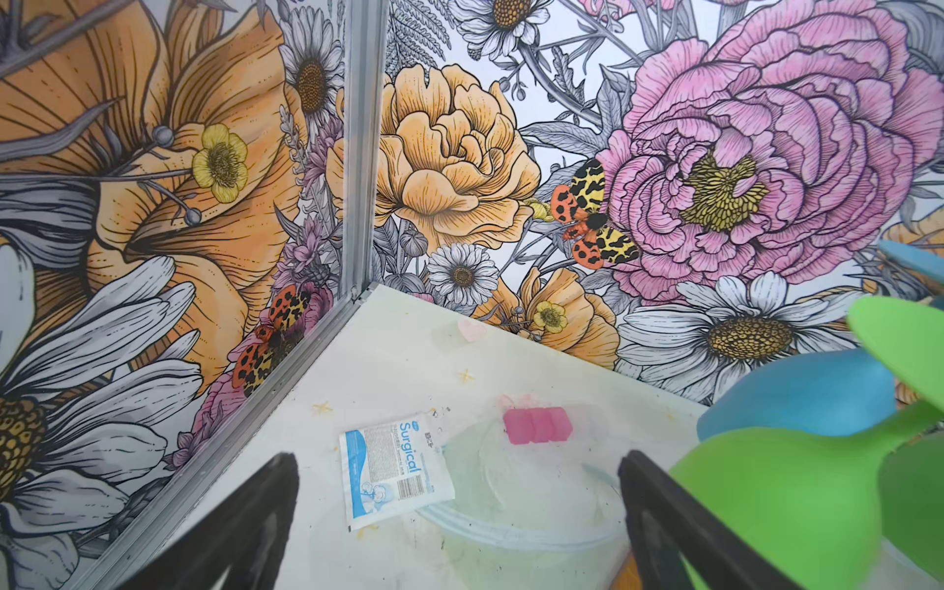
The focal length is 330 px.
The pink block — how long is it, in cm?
9.1 cm

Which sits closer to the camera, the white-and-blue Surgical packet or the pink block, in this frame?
the white-and-blue Surgical packet

